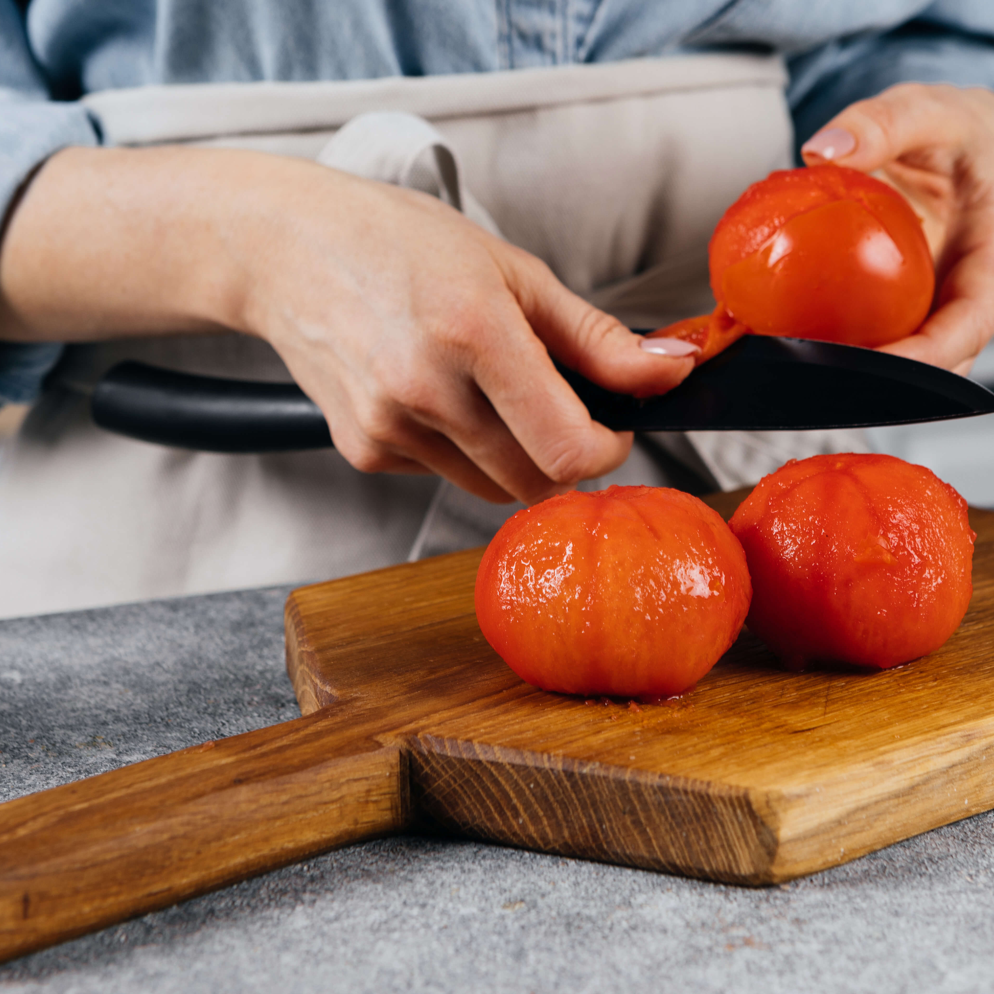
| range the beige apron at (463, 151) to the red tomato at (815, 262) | 18.3 centimetres |
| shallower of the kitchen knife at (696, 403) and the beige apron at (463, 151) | the kitchen knife |
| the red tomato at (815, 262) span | 8.3 centimetres |
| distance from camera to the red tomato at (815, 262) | 57.6 centimetres |
